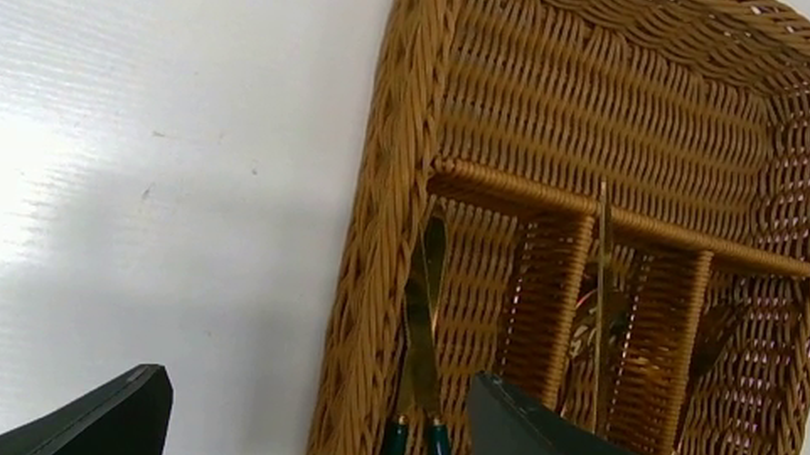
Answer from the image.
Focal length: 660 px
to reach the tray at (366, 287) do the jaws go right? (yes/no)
Yes

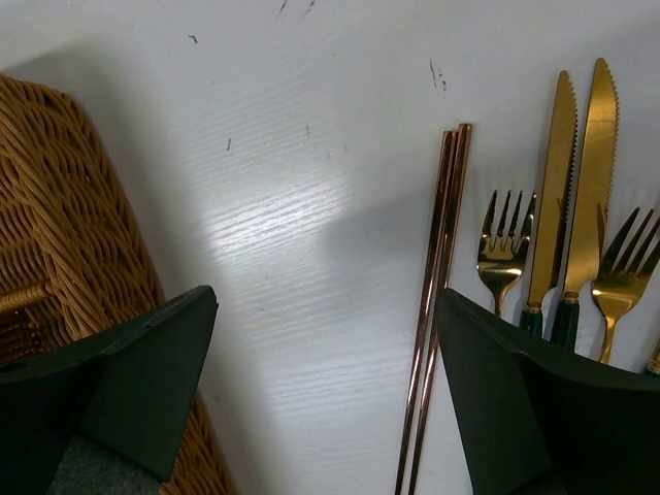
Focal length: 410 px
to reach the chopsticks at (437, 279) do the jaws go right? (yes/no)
Yes

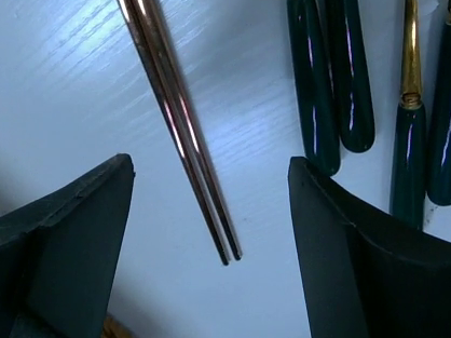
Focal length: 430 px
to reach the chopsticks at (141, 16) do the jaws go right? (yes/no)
No

